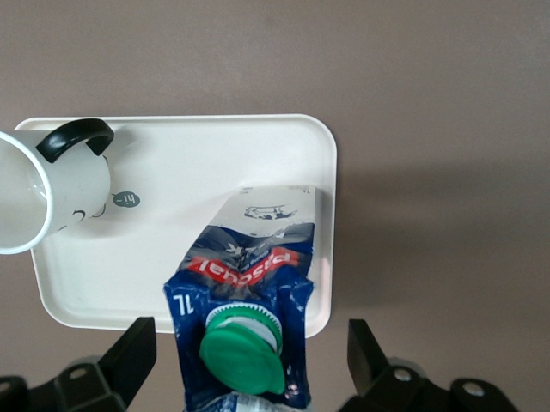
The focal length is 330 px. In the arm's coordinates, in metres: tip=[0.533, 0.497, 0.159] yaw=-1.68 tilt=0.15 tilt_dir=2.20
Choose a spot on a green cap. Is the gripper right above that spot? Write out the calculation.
Green cap: pixel (241, 345)
Where the gripper would land: (255, 328)
Offset right in the image: about 0.002 m
Offset up in the image: about 0.020 m (as if seen from straight overhead; perspective puts the point's pixel below the landing spot)
Image right, in the arm's axes = (cos(yaw), sin(yaw)) = (cos(-1.68), sin(-1.68)) = (-0.109, -0.994)
Image up, in the arm's axes = (-sin(yaw), cos(yaw)) = (0.994, -0.109)
Move = offset right * image right + offset up * image up = 0.002 * (-0.109, -0.994) + 0.020 * (0.994, -0.109) = (0.020, -0.004) m
Goal = tip + move = (0.533, 0.497) + (0.020, -0.004) = (0.553, 0.493) m
Length of the move = sqrt(0.020^2 + (-0.004)^2) = 0.02040 m
Lined up (within 0.02 m)? 0.02040 >= 0.02, so no
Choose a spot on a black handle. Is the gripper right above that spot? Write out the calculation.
Black handle: pixel (94, 130)
Where the gripper would land: (255, 328)
Offset right in the image: about -0.146 m
Offset up in the image: about 0.099 m
Image right, in the arm's axes = (cos(yaw), sin(yaw)) = (cos(-1.68), sin(-1.68)) = (-0.109, -0.994)
Image up, in the arm's axes = (-sin(yaw), cos(yaw)) = (0.994, -0.109)
Move = offset right * image right + offset up * image up = -0.146 * (-0.109, -0.994) + 0.099 * (0.994, -0.109) = (0.114, 0.134) m
Goal = tip + move = (0.533, 0.497) + (0.114, 0.134) = (0.647, 0.631) m
Length of the move = sqrt(0.114^2 + 0.134^2) = 0.176 m
Lined up (within 0.02 m)? 0.176 >= 0.02, so no
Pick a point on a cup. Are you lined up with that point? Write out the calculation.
Cup: pixel (54, 176)
Where the gripper would land: (255, 328)
Offset right in the image: about -0.166 m
Offset up in the image: about 0.065 m
Image right, in the arm's axes = (cos(yaw), sin(yaw)) = (cos(-1.68), sin(-1.68)) = (-0.109, -0.994)
Image up, in the arm's axes = (-sin(yaw), cos(yaw)) = (0.994, -0.109)
Move = offset right * image right + offset up * image up = -0.166 * (-0.109, -0.994) + 0.065 * (0.994, -0.109) = (0.083, 0.158) m
Goal = tip + move = (0.533, 0.497) + (0.083, 0.158) = (0.616, 0.655) m
Length of the move = sqrt(0.083^2 + 0.158^2) = 0.178 m
Lined up (within 0.02 m)? 0.178 >= 0.02, so no
